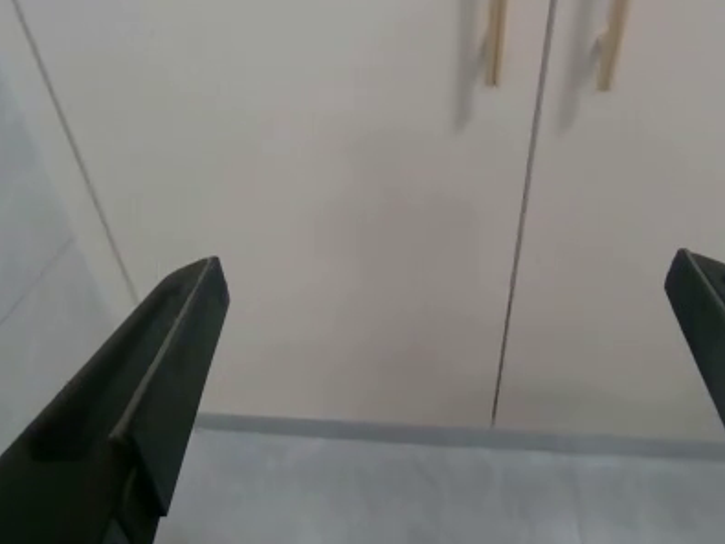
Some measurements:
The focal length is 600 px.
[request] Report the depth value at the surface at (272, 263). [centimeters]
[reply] I'd estimate 62 centimeters.
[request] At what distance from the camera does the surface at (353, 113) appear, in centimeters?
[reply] About 50 centimeters from the camera.
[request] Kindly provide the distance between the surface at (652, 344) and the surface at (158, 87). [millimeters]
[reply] The distance is about 558 millimeters.
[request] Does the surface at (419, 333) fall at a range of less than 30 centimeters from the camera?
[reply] No.
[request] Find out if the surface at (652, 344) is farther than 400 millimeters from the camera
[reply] Yes.
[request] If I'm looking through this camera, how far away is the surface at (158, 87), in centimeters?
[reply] 50 centimeters, roughly.
